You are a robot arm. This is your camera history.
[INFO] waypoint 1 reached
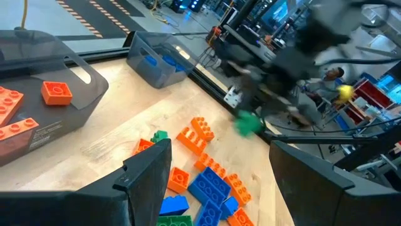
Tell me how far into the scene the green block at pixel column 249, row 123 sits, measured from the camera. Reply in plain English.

It's 32 cm away.

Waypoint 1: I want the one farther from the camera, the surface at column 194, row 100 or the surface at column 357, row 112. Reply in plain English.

I'd go with the surface at column 357, row 112.

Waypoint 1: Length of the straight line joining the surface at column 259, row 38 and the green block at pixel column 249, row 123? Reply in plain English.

101 cm

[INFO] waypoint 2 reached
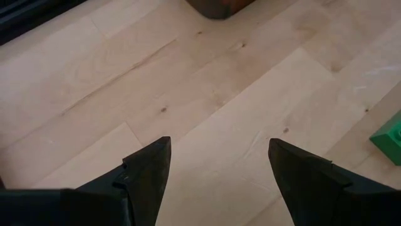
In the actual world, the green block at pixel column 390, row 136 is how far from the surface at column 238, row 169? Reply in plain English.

Roughly 13 cm.

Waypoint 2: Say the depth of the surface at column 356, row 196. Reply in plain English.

Maybe 5 cm.

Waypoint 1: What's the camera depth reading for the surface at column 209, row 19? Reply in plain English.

It's roughly 500 cm from the lens.

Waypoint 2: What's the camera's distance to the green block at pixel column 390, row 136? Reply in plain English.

17 cm or so.

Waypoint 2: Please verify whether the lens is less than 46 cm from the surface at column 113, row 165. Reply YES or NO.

YES

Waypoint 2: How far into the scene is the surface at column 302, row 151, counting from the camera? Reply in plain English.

The surface at column 302, row 151 sits about 9 cm away.

